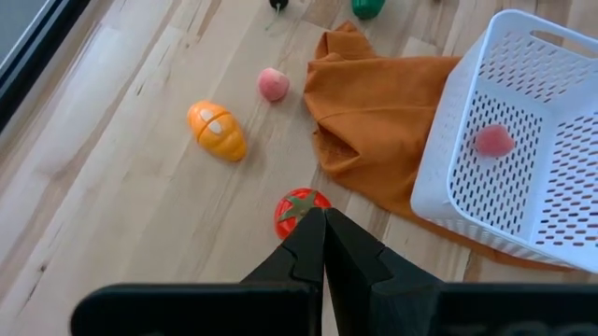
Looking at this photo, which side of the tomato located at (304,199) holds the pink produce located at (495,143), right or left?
Right.
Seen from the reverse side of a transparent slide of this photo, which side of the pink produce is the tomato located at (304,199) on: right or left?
Right.
